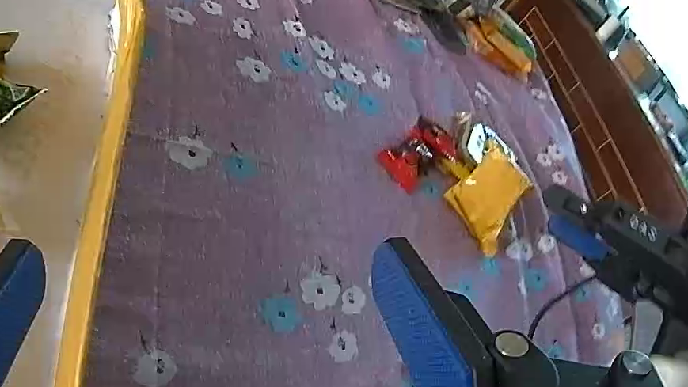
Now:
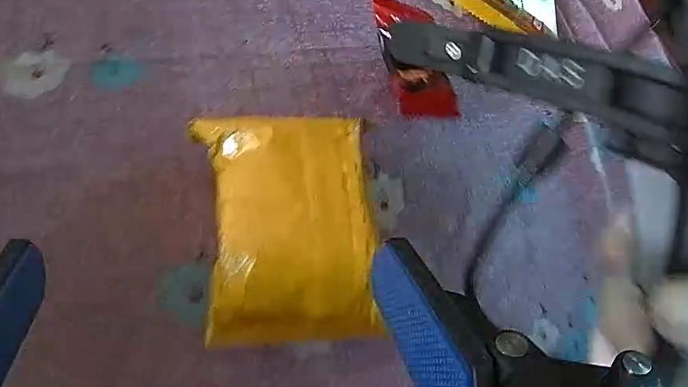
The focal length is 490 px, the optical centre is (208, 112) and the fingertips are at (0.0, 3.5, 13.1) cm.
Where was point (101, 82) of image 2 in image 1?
[230, 170]
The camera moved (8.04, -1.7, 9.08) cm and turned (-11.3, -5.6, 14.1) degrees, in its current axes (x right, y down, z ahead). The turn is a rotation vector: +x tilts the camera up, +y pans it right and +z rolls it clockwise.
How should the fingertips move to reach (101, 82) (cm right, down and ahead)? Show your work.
In image 1: (230, 170)
Lens distortion: small
Corrected for the turn = (230, 170) rotated by (11.3, 5.6, -14.1) degrees = (280, 61)
Parallax in x = 280 - 101 = 179 px
Pixels from centre = 280 - 208 = 72 px
Depth = (focal length · move right - pixels from centre · move ahead) / parallax = (490 · 8.04 - 72 · 9.08) / 179 = (3939.6 - 653.76) / 179 = 3285.84 / 179 = 18.4 cm
Right of the camera = (x - centre x) · depth / focal length = (101 - 208) · 18.4 / 490 = -4.0 cm
Down from the camera = (y - centre y) · depth / focal length = (82 - 112) · 18.4 / 490 = -1.1 cm
Offset = (right, down, depth) - fingertips = (-4.0, -1.1, 18.4) - (0.0, 3.5, 13.1) = (-4.0, -4.6, 5.3) cm
Between the fingers? no
